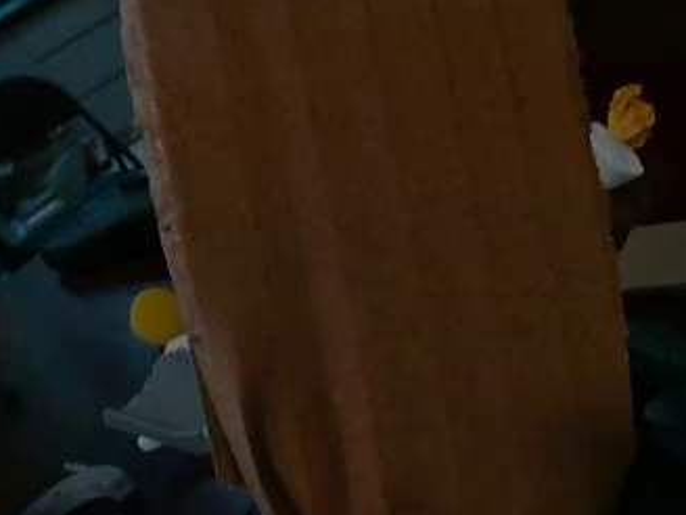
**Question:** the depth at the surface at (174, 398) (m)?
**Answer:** about 0.352 m

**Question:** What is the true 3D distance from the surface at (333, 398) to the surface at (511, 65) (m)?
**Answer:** about 0.035 m

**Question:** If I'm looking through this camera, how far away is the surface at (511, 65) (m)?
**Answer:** about 0.080 m

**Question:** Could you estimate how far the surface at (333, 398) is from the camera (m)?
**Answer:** about 0.074 m

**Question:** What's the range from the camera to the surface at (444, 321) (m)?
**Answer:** about 0.077 m

